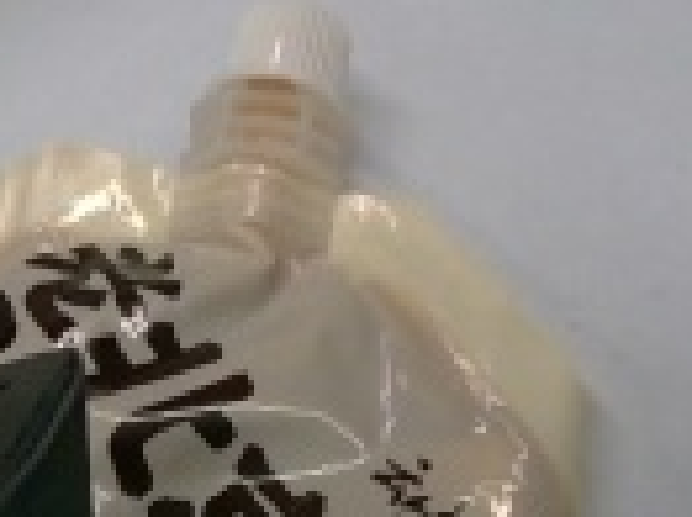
> What's the depth of pixel (x=176, y=176) in this frame? In cm, please.
15.2
> From the camera's point of view, which is nearer: pixel (x=573, y=319) or pixel (x=29, y=18)?
pixel (x=573, y=319)
> Find the distance between pixel (x=567, y=435) and the camera. In cm, please.
12.7
> Please report the distance between the lens and pixel (x=34, y=408). In cm, please.
8.5
> Distance, pixel (x=256, y=356) to pixel (x=330, y=255)? In cm, please.
1.9
> Pixel (x=256, y=356) — depth? In cm, please.
13.1
> Can you tell how far pixel (x=330, y=255) is from the camera? In cm, please.
14.4
